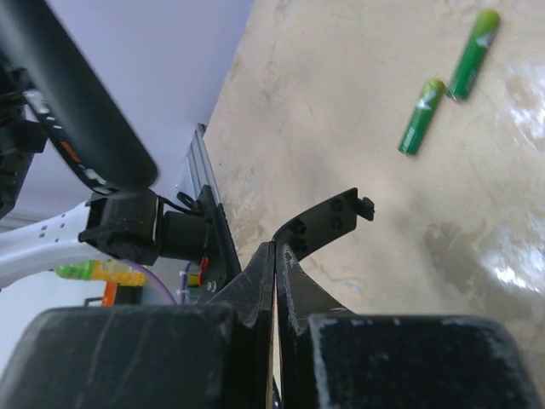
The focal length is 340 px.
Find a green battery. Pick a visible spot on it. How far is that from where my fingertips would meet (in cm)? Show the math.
Where the fingertips would meet: at (276, 250), depth ≈ 14.9 cm
Green battery: at (487, 23), depth ≈ 16.5 cm
Forward = object depth - fingertip depth = 16.5 - 14.9 = 1.6 cm
Right of the fingertips ≈ 10.5 cm
Down from the fingertips ≈ -11.1 cm
Straight-line distance = √(forward² + right² + down²) = √(1.6² + 10.5² + (-11.1)²) = 15.4 cm
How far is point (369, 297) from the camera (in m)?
0.208
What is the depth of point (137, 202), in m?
0.391
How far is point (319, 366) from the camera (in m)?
0.031
